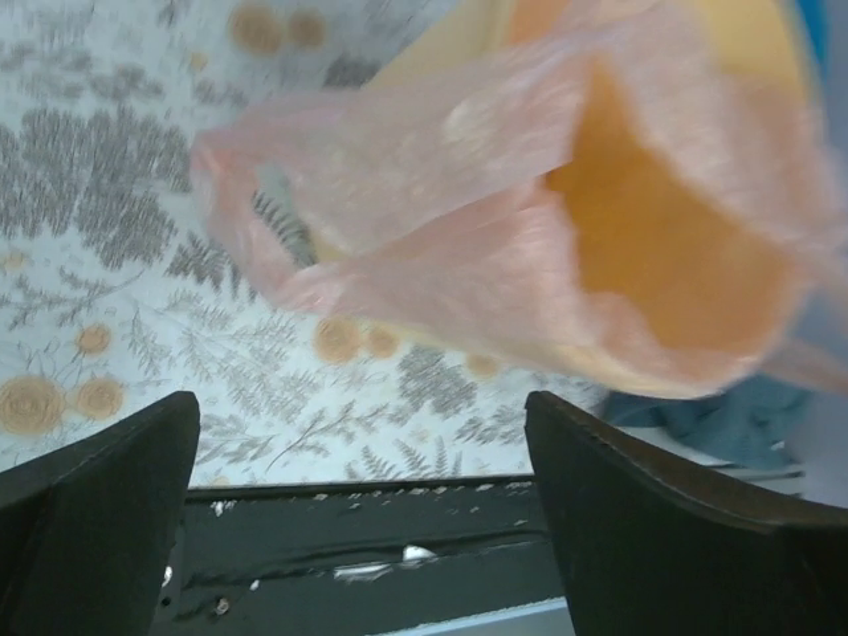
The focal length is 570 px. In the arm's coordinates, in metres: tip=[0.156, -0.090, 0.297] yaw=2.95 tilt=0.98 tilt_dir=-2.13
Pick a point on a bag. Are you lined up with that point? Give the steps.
Bag: pixel (432, 174)
Where the gripper would land if it went straight down: (181, 354)
Offset right in the picture ≈ 0.040 m
Offset up in the picture ≈ 0.070 m
Picture right, in the arm's axes = (cos(yaw), sin(yaw)) = (cos(2.95), sin(2.95)) = (-0.982, 0.190)
Picture up, in the arm's axes = (-sin(yaw), cos(yaw)) = (-0.190, -0.982)
Move = offset right · picture right + offset up · picture up = 0.040 · (-0.982, 0.190) + 0.070 · (-0.190, -0.982) = (-0.053, -0.061) m
Goal = tip + move = (0.156, -0.090) + (-0.053, -0.061) = (0.103, -0.151) m
Length of the move = √((-0.053)² + (-0.061)²) = 0.081 m
Lined up (within 0.02 m)? 0.081 ≥ 0.02, so no
